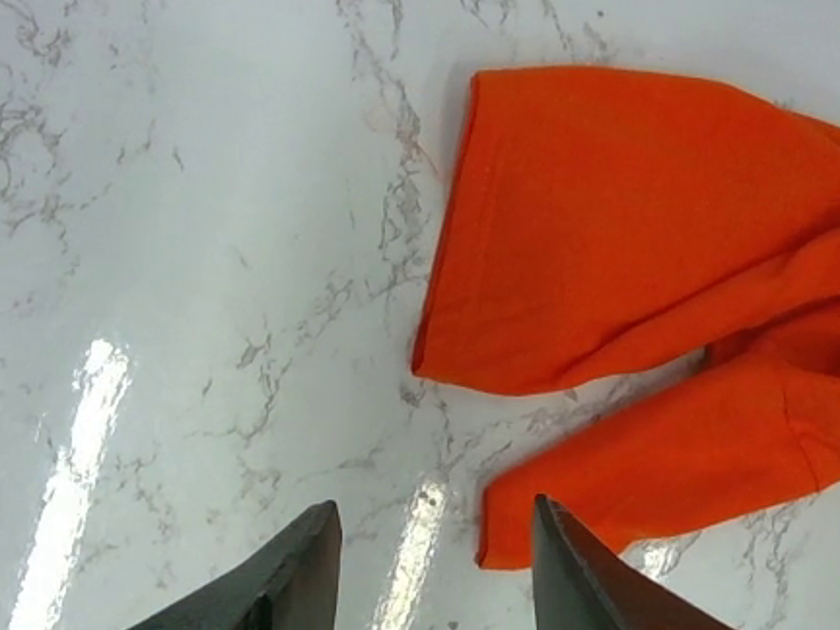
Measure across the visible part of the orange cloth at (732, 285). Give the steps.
Physical size ≈ 20.5 cm
Opposite edges: (732, 88), (732, 516)
Size in pixels = 516 − 88 = 428 px
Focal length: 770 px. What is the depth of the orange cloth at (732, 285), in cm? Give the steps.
Depth = focal length × physical size ÷ size in pixels = 770 × 20.5 ÷ 428 = 36.9 cm
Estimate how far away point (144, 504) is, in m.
0.315
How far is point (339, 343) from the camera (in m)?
0.332
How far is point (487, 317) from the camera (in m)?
0.340
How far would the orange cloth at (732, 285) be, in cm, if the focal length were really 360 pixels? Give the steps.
Depth = focal length × physical size ÷ size in pixels = 360 × 20.5 ÷ 428 = 17.2 cm
